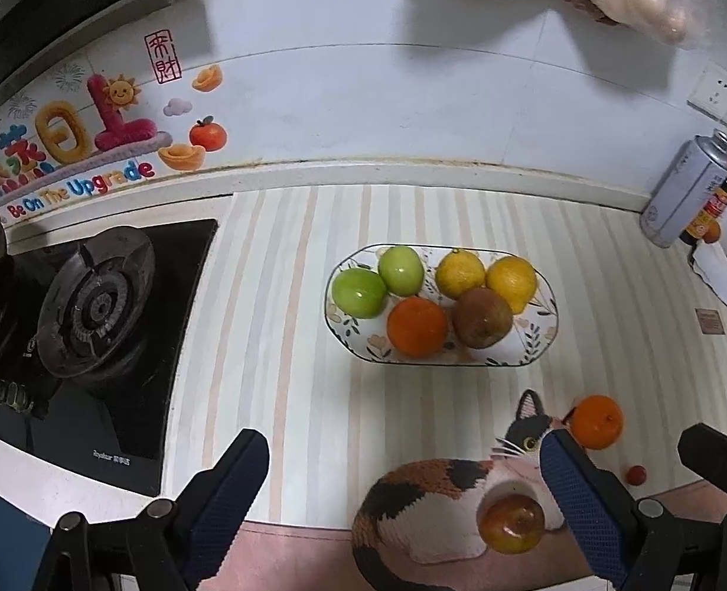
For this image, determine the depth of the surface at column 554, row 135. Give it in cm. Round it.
~45 cm.
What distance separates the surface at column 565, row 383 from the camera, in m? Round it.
~0.38 m.
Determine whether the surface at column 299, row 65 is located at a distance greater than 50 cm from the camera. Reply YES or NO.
NO.
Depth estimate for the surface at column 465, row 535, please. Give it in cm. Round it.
~30 cm.
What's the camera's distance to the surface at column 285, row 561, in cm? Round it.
~29 cm.
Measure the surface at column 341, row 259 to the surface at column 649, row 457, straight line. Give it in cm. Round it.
~48 cm.
